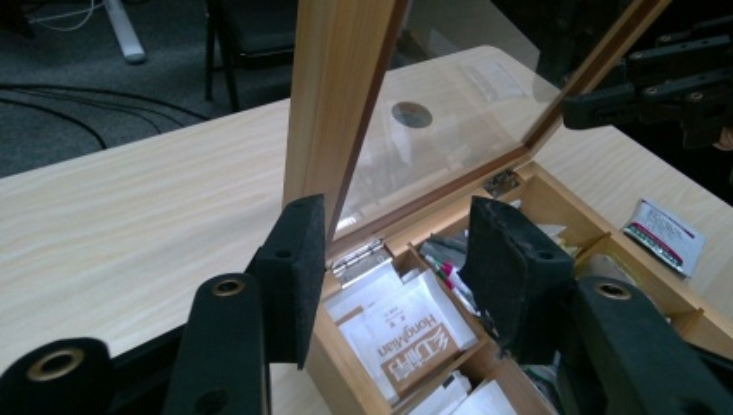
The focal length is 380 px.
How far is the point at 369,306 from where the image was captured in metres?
0.216

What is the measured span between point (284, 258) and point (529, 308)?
0.163ft

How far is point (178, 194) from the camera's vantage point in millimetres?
324

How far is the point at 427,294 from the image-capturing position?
0.223m

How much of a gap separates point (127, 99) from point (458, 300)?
145.9 cm

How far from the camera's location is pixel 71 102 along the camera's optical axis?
1245 mm

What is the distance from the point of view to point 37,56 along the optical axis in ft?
4.448

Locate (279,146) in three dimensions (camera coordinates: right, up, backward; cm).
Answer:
(-8.7, 6.1, -37.9)

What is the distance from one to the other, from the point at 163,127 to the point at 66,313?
1.153 m

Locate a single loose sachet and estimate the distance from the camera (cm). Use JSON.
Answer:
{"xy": [662, 232], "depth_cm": 37.8}

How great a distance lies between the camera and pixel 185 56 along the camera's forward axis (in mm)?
1499

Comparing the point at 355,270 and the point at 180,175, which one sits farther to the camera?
the point at 180,175

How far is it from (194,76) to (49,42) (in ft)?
1.852

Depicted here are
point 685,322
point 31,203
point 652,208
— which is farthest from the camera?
point 652,208

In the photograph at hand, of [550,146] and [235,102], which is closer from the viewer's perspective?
[550,146]

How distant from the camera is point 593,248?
267 mm

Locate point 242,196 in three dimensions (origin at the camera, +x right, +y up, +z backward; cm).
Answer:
(-10.8, 0.9, -33.3)

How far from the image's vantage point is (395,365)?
202 mm
